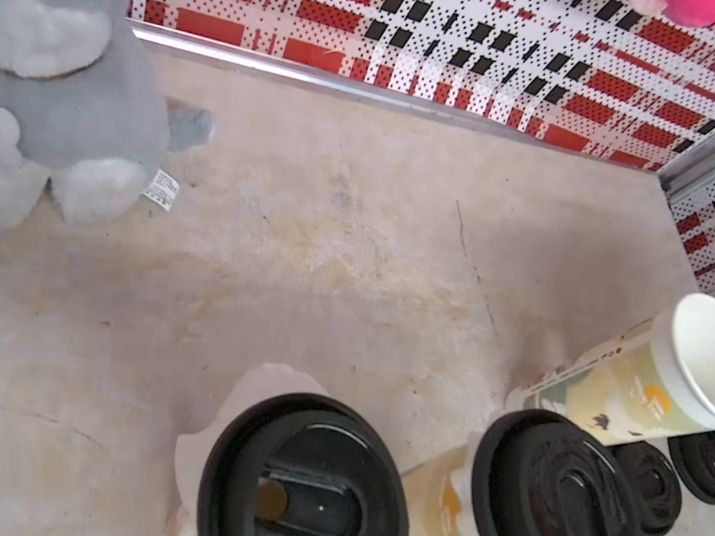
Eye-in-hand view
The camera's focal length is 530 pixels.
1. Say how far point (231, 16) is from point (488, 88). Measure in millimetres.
323
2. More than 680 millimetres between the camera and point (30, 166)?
No.
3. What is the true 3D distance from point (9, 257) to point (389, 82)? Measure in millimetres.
462
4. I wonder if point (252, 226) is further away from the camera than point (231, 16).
No.
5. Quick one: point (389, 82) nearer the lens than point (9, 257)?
No.
